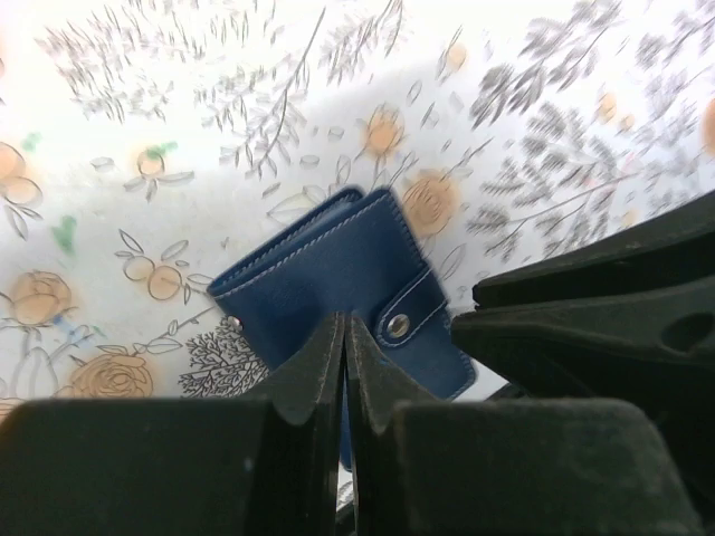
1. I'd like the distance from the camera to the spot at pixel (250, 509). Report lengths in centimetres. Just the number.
2.9
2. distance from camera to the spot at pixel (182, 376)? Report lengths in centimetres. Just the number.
16.9
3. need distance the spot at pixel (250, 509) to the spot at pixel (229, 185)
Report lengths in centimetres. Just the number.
14.5
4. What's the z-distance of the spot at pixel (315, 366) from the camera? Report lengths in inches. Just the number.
3.8
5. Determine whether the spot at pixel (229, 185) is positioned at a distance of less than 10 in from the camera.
yes
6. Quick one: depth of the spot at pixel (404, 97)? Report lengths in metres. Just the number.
0.182
